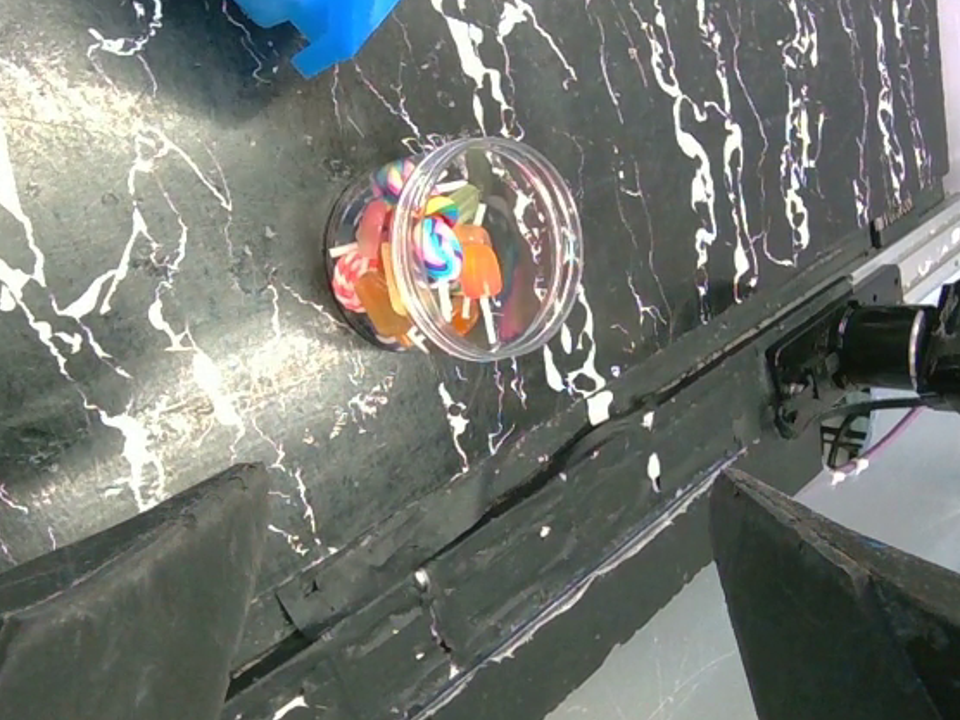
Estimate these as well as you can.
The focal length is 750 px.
pointing line of jaws within 0.9in of the blue bin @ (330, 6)
Answer:
No
Distance the end effector must still advance to come level with the blue bin?
Answer:
Around 6.1in to go.
